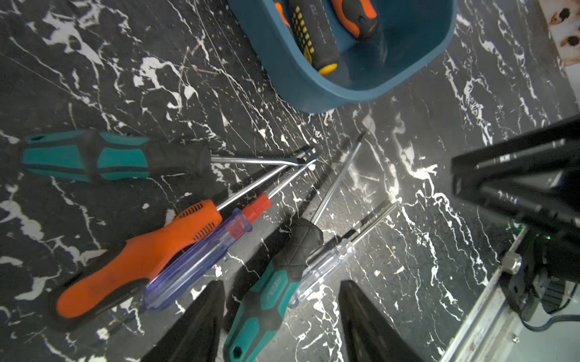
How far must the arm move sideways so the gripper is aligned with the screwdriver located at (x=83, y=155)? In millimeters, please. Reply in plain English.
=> Looks like 110 millimeters to the left.
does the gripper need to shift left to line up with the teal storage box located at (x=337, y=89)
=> no
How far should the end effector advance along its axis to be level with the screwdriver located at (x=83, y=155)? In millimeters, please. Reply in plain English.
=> About 43 millimeters.
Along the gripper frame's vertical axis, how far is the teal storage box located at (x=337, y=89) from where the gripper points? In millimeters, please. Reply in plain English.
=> Shift 77 millimeters up to line up.
